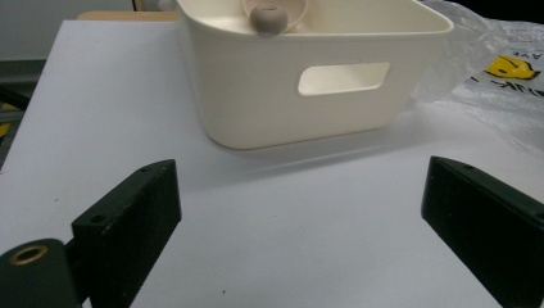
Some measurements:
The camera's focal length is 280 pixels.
### Give the depth of the point seen at 268,18 relative to the camera. Measure in mm.
142

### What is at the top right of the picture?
It is a clear, crinkled plastic bag or wrapper with yellow and dark printing on it.

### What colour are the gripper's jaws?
The gripper's jaws are black.

### What depth does the camera see the spot at 243,245 at in mm?
164

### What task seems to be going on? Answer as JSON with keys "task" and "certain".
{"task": "possibly picking a beige object out of a cream bin or placing things in it", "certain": false}

### Camera-to-spot at 329,214 range in mm?
187

